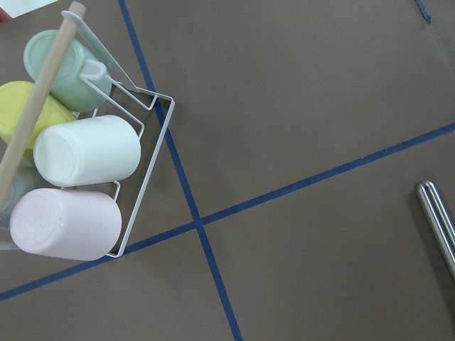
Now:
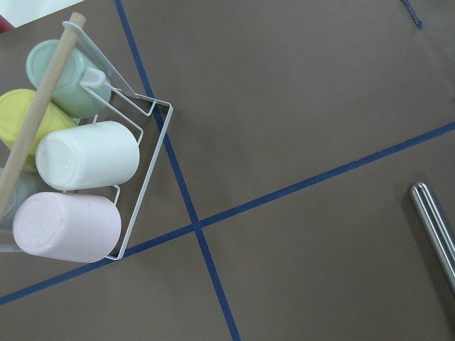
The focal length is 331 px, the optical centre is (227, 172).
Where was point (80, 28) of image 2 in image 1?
[80, 17]
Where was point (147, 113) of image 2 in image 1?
[148, 107]
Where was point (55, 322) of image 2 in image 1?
[54, 320]
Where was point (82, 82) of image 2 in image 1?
[81, 75]
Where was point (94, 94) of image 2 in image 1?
[94, 87]
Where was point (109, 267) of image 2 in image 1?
[109, 264]
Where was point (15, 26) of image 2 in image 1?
[12, 17]
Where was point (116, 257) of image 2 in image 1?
[116, 254]
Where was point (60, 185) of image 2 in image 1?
[59, 181]
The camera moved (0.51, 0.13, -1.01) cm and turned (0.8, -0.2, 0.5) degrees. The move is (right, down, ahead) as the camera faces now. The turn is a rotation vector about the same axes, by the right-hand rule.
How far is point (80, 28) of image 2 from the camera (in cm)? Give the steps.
Match in image 1: (80, 17)
Lens distortion: small
Corrected for the turn = (80, 17) rotated by (-0.8, 0.2, -0.5) degrees = (81, 24)
Disparity in y = 24 - 28 = -4 px, too small to triangulate
Depth by eye ≈ 32.3 cm
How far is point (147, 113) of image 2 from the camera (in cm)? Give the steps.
Match in image 1: (148, 107)
Lens distortion: small
Corrected for the turn = (148, 107) rotated by (-0.8, 0.2, -0.5) degrees = (149, 113)
Disparity in x = 149 - 147 = 2 px, too small to triangulate
Depth by eye ≈ 48.4 cm
